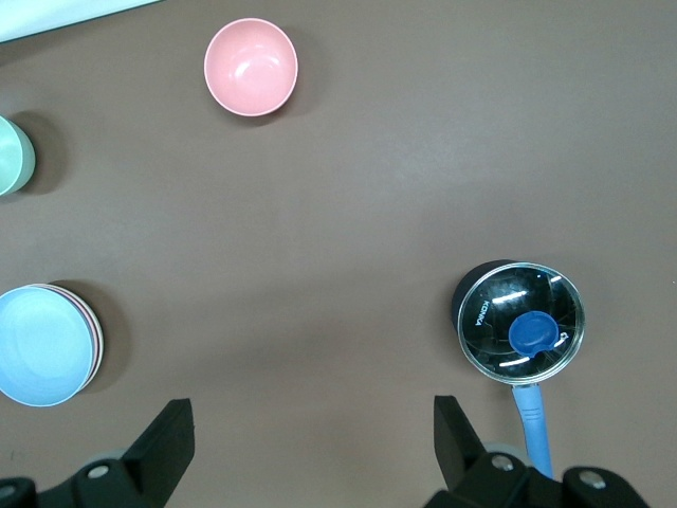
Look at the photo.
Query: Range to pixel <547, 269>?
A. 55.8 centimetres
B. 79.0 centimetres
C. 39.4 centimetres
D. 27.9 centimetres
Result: A
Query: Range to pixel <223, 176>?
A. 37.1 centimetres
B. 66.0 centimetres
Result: B
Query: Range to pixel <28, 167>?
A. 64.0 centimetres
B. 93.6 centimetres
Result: A
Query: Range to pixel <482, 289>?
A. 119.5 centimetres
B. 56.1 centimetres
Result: B
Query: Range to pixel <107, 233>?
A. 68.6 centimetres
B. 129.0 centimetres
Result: A
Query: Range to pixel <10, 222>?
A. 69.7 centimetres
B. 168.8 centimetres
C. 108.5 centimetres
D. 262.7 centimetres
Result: A
